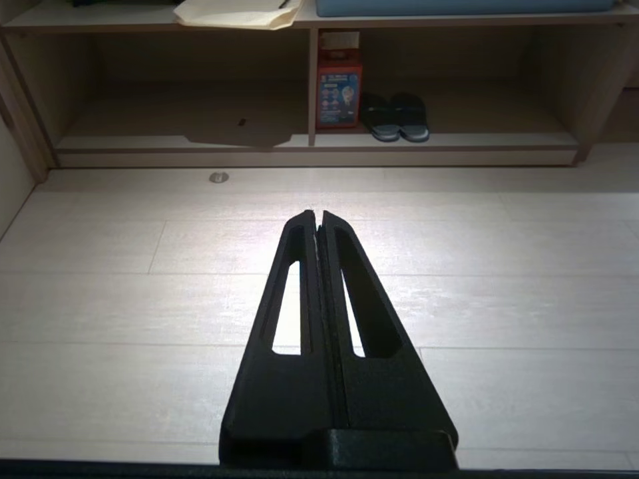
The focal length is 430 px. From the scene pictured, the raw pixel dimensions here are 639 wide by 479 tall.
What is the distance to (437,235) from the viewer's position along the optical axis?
3.704ft

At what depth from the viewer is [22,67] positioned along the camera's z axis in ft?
3.557

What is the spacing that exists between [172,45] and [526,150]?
123.3cm

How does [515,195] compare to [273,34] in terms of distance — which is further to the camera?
[273,34]

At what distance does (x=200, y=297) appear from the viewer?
948 mm

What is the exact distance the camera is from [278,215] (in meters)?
1.154

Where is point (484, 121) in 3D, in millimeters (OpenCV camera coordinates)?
(518, -375, 1426)

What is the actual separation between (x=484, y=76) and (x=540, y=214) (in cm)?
70.6

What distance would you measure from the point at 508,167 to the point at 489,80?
45.1cm

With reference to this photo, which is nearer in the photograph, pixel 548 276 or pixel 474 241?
pixel 548 276

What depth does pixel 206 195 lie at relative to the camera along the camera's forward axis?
3.999 feet

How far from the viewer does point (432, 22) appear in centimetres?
108.0

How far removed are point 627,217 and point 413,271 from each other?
63.4 centimetres

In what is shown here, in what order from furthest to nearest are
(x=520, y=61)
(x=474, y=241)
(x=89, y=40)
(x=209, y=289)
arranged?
(x=520, y=61) > (x=89, y=40) > (x=474, y=241) > (x=209, y=289)

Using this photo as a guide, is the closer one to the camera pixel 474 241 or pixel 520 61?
pixel 474 241

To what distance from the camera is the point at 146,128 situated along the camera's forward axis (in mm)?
1339

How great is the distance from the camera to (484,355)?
87.4 cm

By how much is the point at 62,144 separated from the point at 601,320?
1488 mm

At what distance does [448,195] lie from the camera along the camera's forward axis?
1259 millimetres

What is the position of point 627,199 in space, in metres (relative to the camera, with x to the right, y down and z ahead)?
(0.845, -0.109, 1.270)

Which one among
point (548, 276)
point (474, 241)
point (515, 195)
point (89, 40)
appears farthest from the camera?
point (89, 40)

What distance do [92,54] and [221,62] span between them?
458 mm

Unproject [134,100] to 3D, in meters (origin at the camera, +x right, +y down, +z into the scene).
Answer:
(-0.653, -0.493, 1.474)
